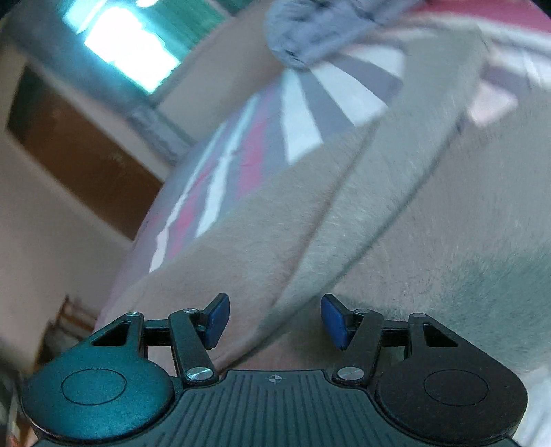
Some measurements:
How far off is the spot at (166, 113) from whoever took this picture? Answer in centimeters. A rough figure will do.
155 centimeters
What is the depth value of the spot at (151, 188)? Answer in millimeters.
1944 millimeters
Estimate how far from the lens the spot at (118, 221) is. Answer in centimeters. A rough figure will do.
219 centimeters
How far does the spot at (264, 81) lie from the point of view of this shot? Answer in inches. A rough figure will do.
56 inches
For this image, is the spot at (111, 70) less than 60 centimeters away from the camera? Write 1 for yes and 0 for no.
0
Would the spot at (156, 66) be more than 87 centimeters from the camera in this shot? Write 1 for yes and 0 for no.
1
